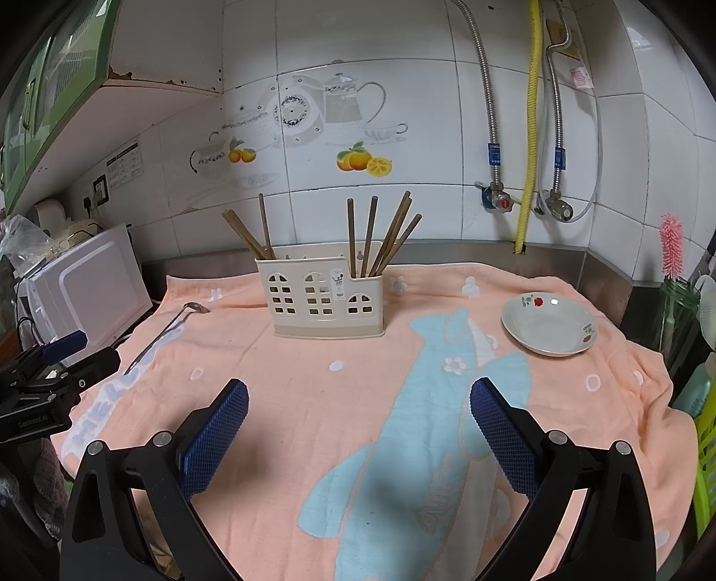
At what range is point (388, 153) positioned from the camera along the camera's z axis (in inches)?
17.27

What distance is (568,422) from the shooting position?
0.797ft

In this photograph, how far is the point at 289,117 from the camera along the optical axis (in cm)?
41.6

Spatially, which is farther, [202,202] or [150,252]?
[150,252]

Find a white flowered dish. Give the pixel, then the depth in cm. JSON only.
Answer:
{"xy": [548, 324], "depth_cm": 40.7}

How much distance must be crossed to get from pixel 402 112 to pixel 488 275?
1.132ft

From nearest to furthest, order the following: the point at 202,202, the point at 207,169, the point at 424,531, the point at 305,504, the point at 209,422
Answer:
the point at 209,422
the point at 424,531
the point at 305,504
the point at 207,169
the point at 202,202

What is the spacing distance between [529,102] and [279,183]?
19.22 inches

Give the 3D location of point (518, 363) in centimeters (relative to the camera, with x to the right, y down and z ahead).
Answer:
(24.2, 8.9, 35.5)

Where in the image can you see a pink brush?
[672, 250]

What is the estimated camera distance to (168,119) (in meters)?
0.410

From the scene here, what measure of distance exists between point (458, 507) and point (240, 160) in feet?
2.119

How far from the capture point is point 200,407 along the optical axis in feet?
1.068

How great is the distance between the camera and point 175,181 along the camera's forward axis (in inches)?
19.39

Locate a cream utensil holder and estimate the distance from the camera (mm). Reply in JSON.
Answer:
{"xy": [325, 297], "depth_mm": 415}

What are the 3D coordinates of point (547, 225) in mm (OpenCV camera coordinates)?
(391, -162, 453)

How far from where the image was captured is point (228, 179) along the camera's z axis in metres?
0.488

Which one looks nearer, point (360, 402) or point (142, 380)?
point (360, 402)

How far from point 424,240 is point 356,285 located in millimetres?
193

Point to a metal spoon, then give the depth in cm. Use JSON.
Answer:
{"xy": [161, 335], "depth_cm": 45.8}

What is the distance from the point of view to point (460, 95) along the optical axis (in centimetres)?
36.1
